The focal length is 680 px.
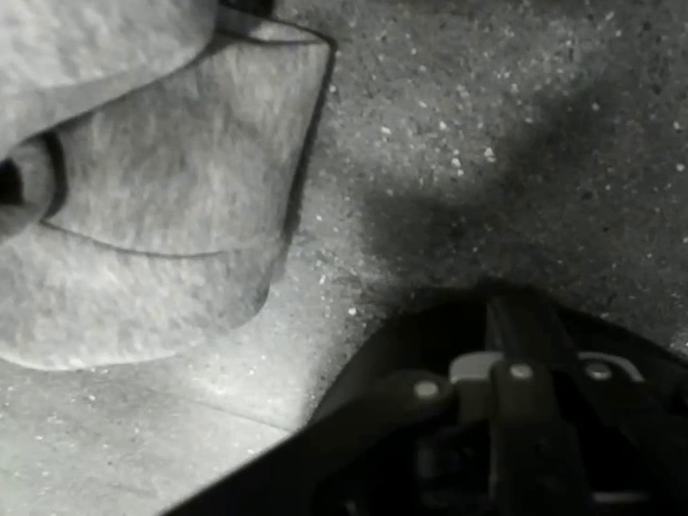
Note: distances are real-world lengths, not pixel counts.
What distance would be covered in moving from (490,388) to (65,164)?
0.132 metres

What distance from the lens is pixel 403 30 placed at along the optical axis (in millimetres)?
188

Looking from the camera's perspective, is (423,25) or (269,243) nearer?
(423,25)

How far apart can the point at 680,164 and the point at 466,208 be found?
0.216 ft

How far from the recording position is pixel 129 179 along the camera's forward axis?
0.629 feet

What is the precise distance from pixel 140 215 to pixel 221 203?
0.075 ft

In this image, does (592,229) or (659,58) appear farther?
(592,229)

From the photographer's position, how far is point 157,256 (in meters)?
0.202

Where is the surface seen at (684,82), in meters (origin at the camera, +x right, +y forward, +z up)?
(0.093, 0.179, 0.048)

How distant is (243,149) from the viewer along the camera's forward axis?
7.44 inches

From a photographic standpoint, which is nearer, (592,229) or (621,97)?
(621,97)

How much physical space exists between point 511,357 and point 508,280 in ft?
0.349

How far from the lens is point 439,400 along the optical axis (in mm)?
116

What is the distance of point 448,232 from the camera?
229mm

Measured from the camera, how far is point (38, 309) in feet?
0.711

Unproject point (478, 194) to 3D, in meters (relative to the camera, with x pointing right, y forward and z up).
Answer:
(0.044, 0.218, 0.021)

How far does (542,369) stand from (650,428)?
30mm

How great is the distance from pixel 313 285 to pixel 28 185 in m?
0.107

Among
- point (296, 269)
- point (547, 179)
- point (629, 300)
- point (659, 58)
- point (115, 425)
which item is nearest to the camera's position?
point (659, 58)

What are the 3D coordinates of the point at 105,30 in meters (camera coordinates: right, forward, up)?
(-0.041, 0.123, 0.040)

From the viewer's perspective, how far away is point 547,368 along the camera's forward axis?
5.09 inches

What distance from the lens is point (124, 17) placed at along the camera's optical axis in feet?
0.406

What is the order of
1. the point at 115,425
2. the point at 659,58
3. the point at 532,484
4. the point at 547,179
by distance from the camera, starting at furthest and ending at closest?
the point at 115,425 > the point at 547,179 > the point at 659,58 > the point at 532,484
